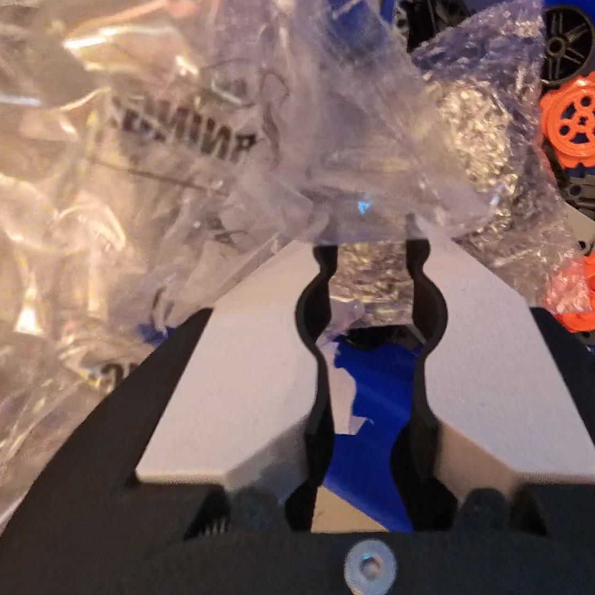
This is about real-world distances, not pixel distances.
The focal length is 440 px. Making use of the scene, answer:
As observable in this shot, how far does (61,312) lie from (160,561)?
0.352 ft

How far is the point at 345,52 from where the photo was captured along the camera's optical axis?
101mm

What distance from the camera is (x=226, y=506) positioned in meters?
0.068

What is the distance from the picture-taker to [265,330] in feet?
0.299

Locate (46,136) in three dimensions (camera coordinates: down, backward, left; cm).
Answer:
(-4.0, -11.8, 5.9)

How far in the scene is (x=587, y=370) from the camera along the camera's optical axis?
71 mm

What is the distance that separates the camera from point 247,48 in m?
0.101

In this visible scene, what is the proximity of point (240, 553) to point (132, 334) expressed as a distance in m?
0.102

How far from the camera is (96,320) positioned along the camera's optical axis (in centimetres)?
14.6

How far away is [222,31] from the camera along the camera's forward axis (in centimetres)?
11.2

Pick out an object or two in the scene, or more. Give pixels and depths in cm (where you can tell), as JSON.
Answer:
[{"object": "crumpled clear plastic bag", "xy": [125, 95]}, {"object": "black wheel", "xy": [569, 42], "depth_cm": 15.4}]

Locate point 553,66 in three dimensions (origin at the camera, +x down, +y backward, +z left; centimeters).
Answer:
(-9.8, -16.0, -10.9)

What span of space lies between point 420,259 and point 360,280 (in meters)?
0.044

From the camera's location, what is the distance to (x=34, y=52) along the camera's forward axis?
109mm

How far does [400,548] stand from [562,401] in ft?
0.123
